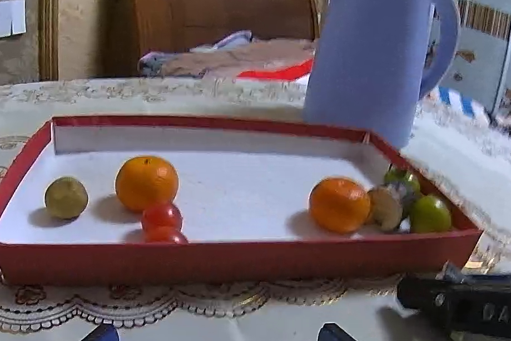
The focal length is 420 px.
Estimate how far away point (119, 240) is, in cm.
25.6
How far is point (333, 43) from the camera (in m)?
0.449
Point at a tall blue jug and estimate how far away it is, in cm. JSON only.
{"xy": [369, 80], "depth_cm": 44.0}
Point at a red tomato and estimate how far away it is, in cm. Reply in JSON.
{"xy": [165, 213], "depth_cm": 24.7}
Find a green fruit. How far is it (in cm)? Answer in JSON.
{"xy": [428, 216], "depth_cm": 27.6}
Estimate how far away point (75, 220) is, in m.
0.268
